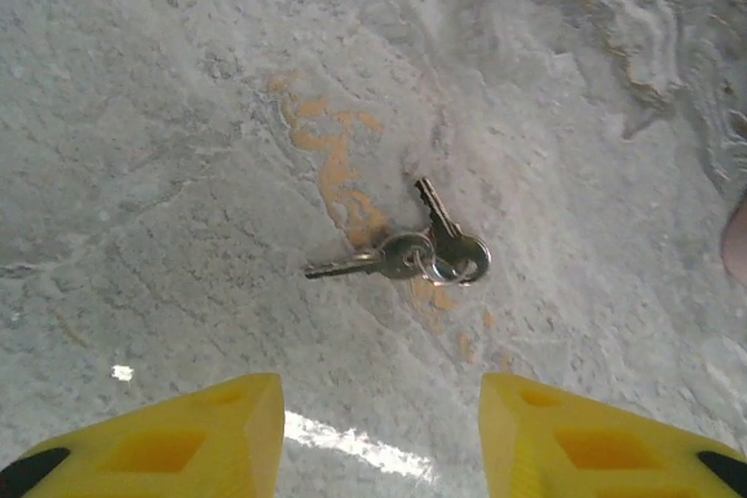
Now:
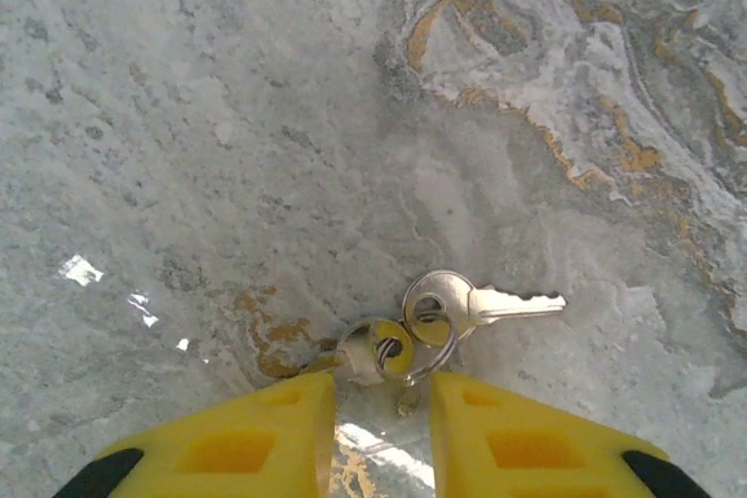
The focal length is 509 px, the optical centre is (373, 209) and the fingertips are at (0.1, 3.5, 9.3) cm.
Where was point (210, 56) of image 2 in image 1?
out of view
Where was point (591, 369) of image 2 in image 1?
[540, 122]
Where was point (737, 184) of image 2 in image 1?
out of view
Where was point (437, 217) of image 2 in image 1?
[414, 5]
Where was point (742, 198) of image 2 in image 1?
out of view
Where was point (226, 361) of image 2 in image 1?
[265, 139]
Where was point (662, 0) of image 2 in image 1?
out of view
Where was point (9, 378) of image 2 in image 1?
[79, 172]
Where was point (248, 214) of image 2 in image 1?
[270, 9]
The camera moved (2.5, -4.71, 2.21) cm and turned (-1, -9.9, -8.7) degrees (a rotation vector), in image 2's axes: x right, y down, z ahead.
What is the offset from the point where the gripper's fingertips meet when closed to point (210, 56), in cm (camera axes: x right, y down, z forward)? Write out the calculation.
Match in image 1: out of view, so can't triangulate
Depth by eye ≈ 8.2 cm
Right of the camera = (x - centre x) * depth / focal length = (210 - 373) * 8.2 / 509 = -2.6 cm
Down from the camera = (y - centre y) * depth / focal length = (56 - 209) * 8.2 / 509 = -2.5 cm
Offset = (right, down, depth) - fingertips = (-2.6, -2.5, 8.2) - (0.1, 3.5, 9.3) = (-2.7, -6.0, -1.1) cm
Between the fingers? no
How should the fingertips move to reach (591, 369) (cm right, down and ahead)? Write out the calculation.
Match in image 1: (540, 122)
Lens distortion: small
Without the rotation = (540, 122) rotated by (1, 9.9, 8.7) degrees = (658, 141)
Disparity in y = 141 - 369 = -228 px
Pixels from centre = 141 - 209 = -68 px
Depth = (focal length * move down - pixels from centre * move ahead) / disparity = (509 * (-4.71) - (-68) * 2.21) / (-228) = (-2397.39 - (-150.28)) / (-228) = -2247.11 / (-228) = 9.9 cm
Right of the camera = (x - centre x) * depth / focal length = (591 - 373) * 9.9 / 509 = 4.2 cm
Down from the camera = (y - centre y) * depth / focal length = (369 - 209) * 9.9 / 509 = 3.1 cm
Offset = (right, down, depth) - fingertips = (4.2, 3.1, 9.9) - (0.1, 3.5, 9.3) = (4.1, -0.4, 0.6) cm
Between the fingers? maybe
